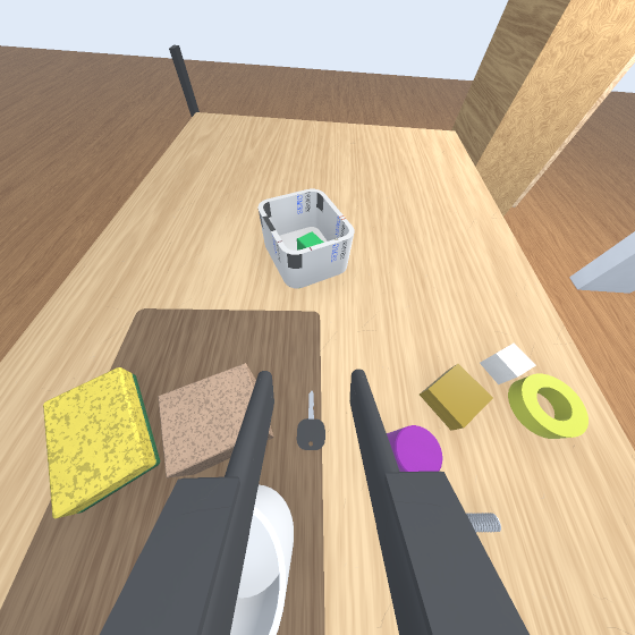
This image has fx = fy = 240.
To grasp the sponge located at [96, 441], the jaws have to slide left.
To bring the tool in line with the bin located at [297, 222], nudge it left.
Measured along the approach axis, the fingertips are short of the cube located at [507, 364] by 10 cm.
